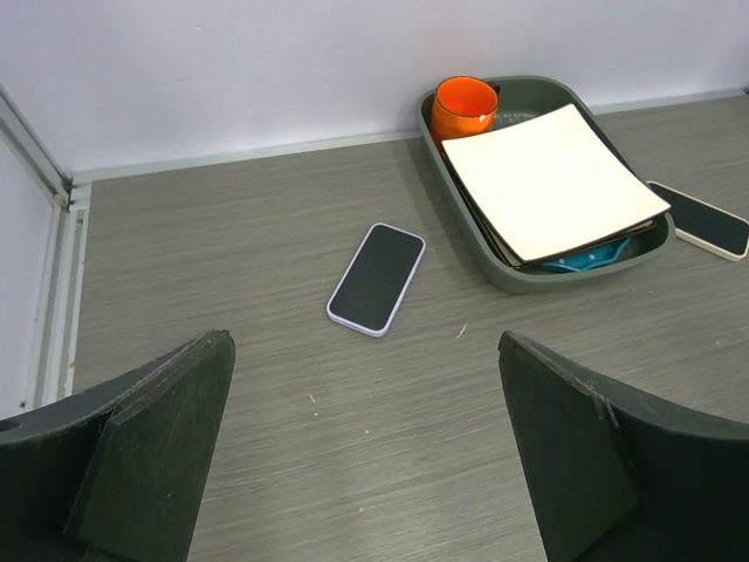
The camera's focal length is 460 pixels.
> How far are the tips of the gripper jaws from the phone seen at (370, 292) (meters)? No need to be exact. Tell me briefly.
Looks like 0.39 metres.
